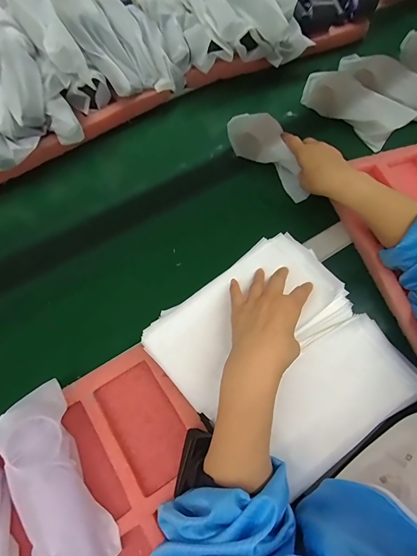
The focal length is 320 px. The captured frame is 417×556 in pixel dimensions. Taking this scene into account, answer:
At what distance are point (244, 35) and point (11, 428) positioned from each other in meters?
0.70

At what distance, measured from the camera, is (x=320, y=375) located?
393 millimetres

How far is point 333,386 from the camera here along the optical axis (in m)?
0.39

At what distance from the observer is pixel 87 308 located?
55.5 cm

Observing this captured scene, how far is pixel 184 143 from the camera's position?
0.77 metres

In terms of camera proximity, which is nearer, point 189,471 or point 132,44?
point 189,471

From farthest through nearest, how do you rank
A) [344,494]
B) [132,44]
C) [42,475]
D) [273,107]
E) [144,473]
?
[273,107] → [132,44] → [144,473] → [42,475] → [344,494]

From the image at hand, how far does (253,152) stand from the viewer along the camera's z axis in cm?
57.1

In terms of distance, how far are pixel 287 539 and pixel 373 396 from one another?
196 millimetres

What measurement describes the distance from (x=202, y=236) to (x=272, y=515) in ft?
1.46

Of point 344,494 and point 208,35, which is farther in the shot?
point 208,35

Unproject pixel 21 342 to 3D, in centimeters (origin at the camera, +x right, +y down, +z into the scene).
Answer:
(-28.3, 9.9, 50.8)

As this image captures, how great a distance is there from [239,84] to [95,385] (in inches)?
25.34

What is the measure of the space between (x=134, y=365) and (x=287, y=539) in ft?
0.83

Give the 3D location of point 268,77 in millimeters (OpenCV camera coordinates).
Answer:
(125, -404, 684)

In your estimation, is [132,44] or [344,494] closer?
[344,494]

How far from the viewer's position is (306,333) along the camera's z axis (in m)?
0.41

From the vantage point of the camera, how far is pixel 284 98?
2.335ft

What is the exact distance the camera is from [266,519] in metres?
0.24

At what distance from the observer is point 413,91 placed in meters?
0.58

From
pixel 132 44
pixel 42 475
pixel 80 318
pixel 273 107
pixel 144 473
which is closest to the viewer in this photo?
pixel 42 475

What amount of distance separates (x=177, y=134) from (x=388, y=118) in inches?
16.80

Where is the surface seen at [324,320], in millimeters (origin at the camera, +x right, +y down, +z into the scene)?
(151, 55, 409)
